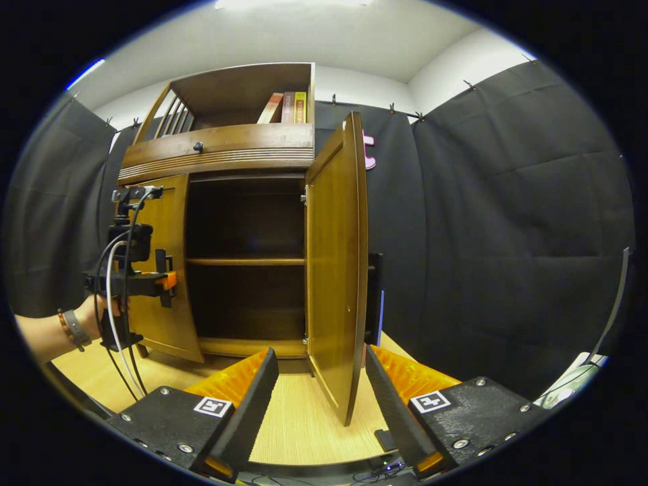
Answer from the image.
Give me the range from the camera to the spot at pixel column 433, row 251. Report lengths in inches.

42.0 in.

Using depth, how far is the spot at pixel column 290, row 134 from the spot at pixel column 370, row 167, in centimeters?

67.6 cm.

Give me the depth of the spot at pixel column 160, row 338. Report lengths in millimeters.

433 mm.

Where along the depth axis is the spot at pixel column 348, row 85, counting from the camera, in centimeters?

120.4 cm.

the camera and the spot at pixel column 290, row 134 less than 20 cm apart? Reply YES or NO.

NO.

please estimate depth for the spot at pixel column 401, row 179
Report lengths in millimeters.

1081 mm.

